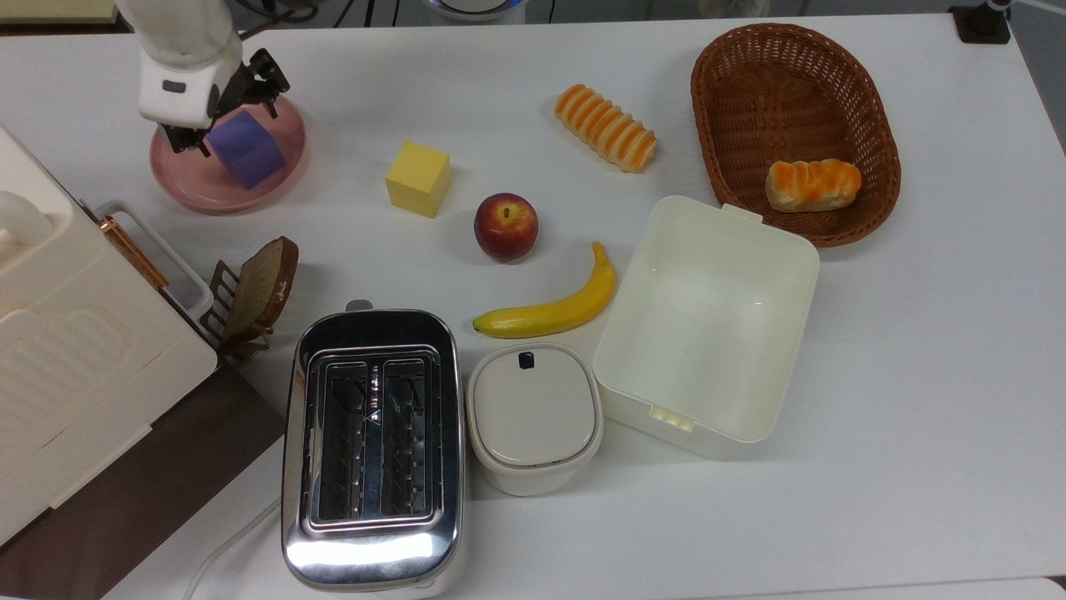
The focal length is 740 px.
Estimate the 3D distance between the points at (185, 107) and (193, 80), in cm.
2.6
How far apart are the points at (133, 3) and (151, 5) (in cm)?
1.4
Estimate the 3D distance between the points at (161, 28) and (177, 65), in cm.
5.8
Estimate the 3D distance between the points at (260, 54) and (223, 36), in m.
0.136
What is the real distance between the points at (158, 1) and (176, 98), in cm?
11.4
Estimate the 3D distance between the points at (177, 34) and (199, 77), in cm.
5.9
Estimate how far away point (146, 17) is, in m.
0.623
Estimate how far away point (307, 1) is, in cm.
68.2
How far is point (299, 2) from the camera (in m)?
0.679
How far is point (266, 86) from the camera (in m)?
0.878
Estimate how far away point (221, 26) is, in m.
0.690
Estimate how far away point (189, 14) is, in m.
0.636
